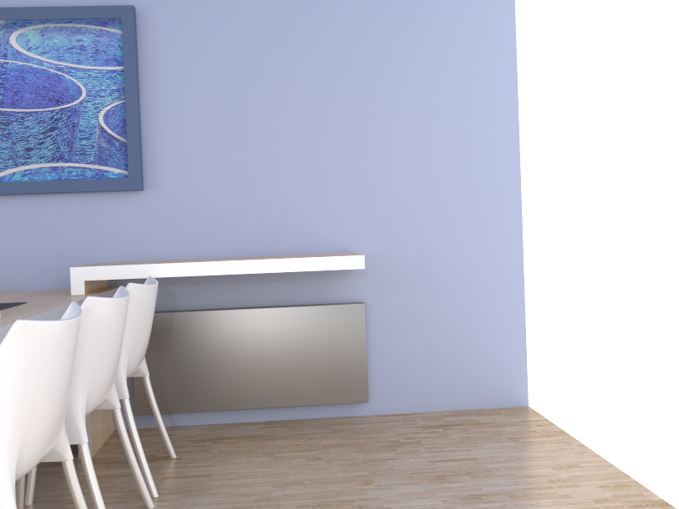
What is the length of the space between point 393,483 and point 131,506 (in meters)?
0.96

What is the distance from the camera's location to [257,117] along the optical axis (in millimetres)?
3754

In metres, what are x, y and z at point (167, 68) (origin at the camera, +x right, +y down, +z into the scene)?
(-0.86, -0.93, 3.71)

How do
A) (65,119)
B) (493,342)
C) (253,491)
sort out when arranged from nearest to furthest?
(253,491) < (65,119) < (493,342)

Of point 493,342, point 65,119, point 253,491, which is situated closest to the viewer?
point 253,491

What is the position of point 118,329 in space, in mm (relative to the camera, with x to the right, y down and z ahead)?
(-695, 237, 2345)

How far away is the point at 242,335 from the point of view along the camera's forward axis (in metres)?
3.70

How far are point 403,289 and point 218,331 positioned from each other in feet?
3.15

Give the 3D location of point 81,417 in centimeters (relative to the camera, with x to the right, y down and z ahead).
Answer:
(-75, 48, 218)

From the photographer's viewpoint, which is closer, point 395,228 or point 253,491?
point 253,491

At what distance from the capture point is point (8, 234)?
3672 millimetres

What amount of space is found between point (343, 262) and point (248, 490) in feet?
3.54

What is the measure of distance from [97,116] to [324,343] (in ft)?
5.18

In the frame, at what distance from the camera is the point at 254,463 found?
3.11 meters

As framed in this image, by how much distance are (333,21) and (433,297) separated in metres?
1.50

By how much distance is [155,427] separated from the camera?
376cm

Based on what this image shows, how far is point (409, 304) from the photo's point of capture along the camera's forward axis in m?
3.84

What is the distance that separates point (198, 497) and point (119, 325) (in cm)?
79

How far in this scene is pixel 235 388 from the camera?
3705mm

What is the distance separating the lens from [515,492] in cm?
266

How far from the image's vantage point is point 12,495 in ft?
5.21

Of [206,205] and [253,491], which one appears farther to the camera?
[206,205]
